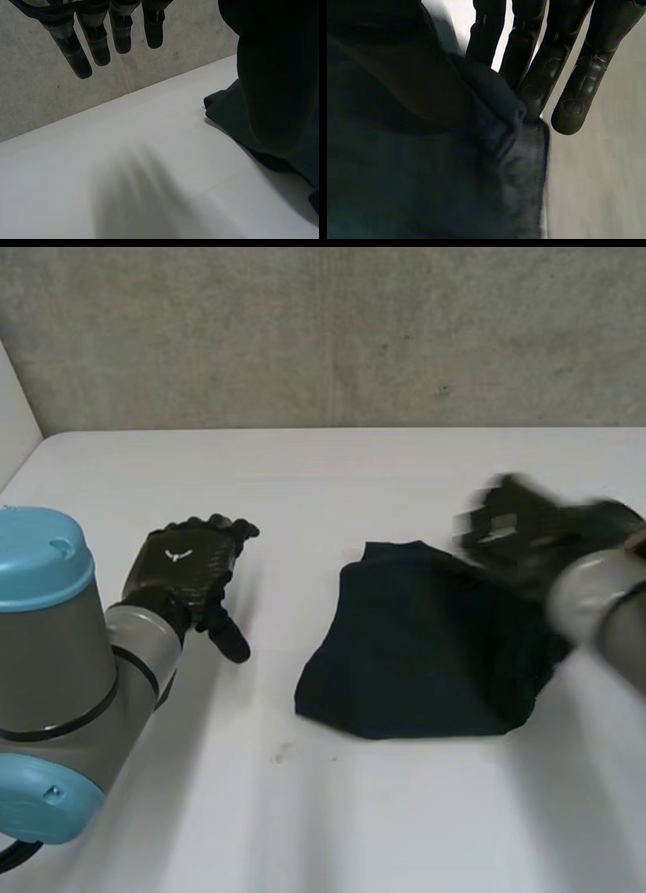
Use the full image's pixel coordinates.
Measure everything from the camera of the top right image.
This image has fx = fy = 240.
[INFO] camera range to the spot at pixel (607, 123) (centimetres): 58.9
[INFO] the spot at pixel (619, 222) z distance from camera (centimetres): 54.2
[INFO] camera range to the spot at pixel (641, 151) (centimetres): 53.9
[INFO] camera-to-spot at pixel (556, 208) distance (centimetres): 62.9
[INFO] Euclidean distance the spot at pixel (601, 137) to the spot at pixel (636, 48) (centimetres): 23.3
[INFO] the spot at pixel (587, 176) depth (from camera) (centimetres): 59.7
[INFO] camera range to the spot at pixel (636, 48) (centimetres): 57.6
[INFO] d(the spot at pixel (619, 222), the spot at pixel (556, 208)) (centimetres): 15.1
